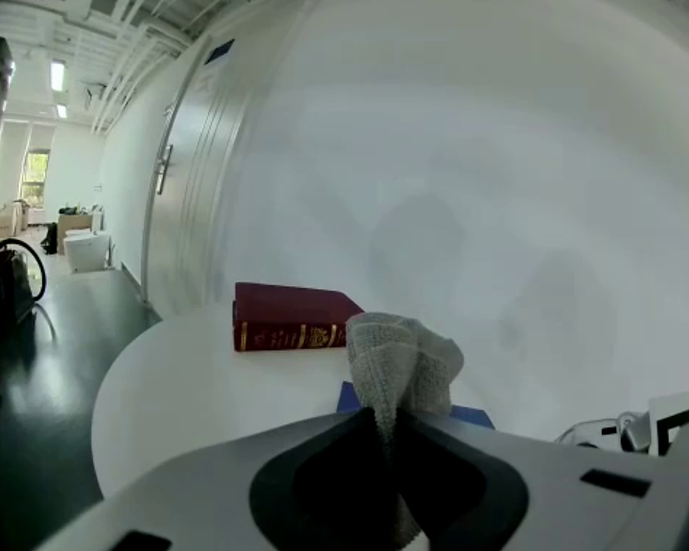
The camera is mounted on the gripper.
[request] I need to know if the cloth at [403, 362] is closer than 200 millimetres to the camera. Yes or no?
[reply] yes
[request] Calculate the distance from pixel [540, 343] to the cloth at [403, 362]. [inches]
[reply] ~20.2 inches
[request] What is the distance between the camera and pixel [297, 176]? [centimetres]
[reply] ~68.3 centimetres
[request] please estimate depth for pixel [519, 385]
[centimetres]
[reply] ~39.3 centimetres
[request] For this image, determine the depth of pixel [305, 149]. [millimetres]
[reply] ~665 millimetres
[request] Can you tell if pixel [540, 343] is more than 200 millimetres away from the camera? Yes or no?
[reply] yes
